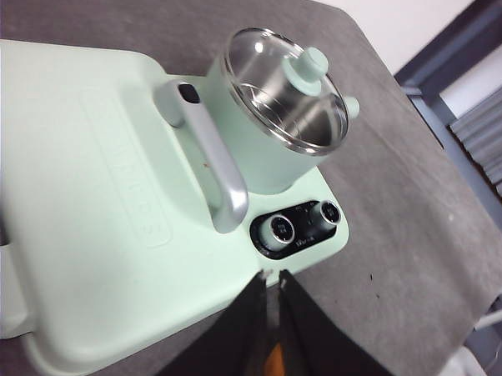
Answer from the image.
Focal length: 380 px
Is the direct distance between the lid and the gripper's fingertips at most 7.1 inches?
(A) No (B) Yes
(A)
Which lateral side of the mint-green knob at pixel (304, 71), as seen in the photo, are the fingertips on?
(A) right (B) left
(B)
